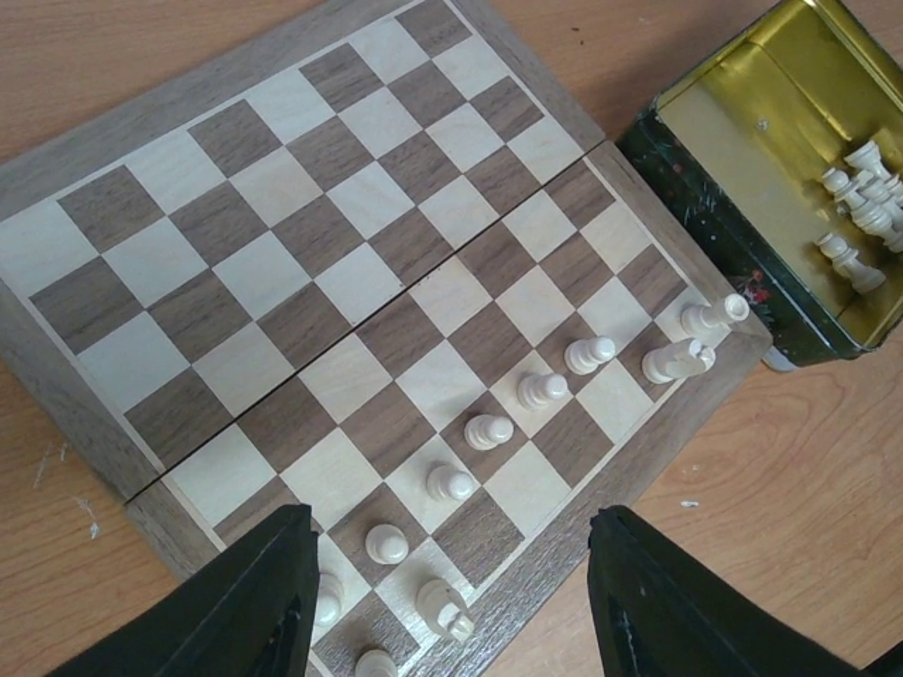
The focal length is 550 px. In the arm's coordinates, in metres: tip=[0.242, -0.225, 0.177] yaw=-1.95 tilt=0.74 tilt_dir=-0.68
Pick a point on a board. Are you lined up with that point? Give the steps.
Board: at (282, 255)
Spot straight below the gripper: (367, 512)
Error right in the image ≈ -0.041 m
Error up in the image ≈ 0.108 m
Image right, in the arm's axes = (cos(yaw), sin(yaw)) = (cos(-1.95), sin(-1.95)) = (-0.370, -0.929)
Image up, in the arm's axes = (-sin(yaw), cos(yaw)) = (0.929, -0.370)
Move = error right × image right + error up × image up = -0.041 × (-0.370, -0.929) + 0.108 × (0.929, -0.370) = (0.116, -0.002) m
Goal = tip + move = (0.242, -0.225) + (0.116, -0.002) = (0.358, -0.227) m
Length of the move = √(0.116² + (-0.002)²) = 0.116 m
Lined up (within 0.02 m)? 0.116 ≥ 0.02, so no
